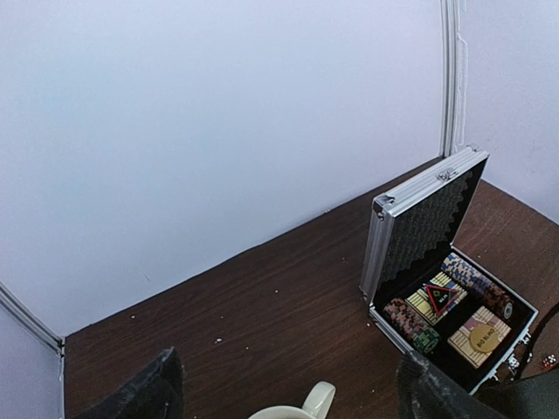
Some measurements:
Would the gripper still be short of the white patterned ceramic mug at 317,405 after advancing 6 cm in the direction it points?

yep

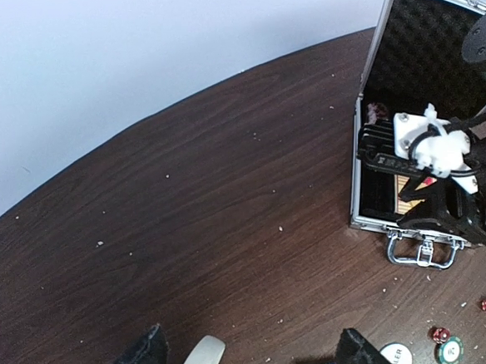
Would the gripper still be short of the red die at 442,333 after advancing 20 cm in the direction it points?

nope

